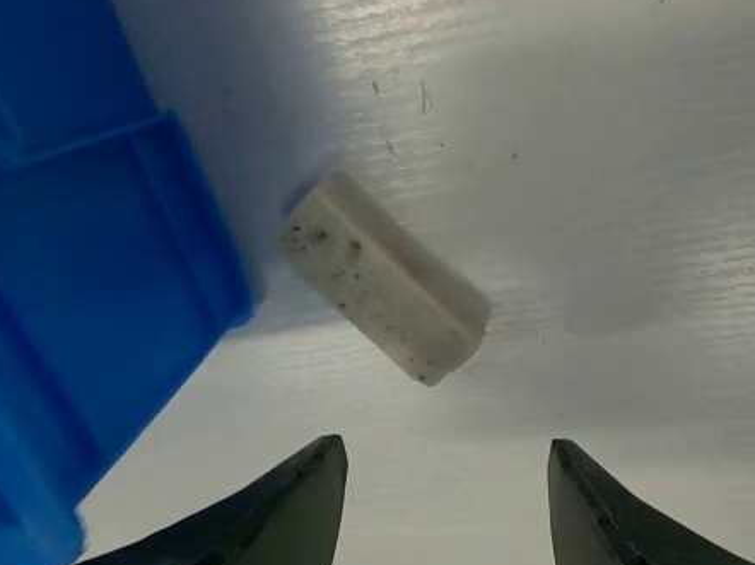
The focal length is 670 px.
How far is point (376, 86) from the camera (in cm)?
14.3
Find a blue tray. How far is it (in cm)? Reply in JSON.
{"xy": [76, 279], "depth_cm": 11.5}
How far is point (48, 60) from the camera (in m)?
0.118
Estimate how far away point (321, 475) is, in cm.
13.0
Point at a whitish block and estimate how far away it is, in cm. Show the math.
Pixel: (417, 311)
Edges: (300, 202), (469, 356)
Span in pixels = sqrt((469 - 300)^2 + (356 - 202)^2) = 229 px
Physical span ≈ 5.3 cm
Distance from the camera = focal length * physical span / span in pixels = 670 * 5.3 / 229 = 15.5 cm
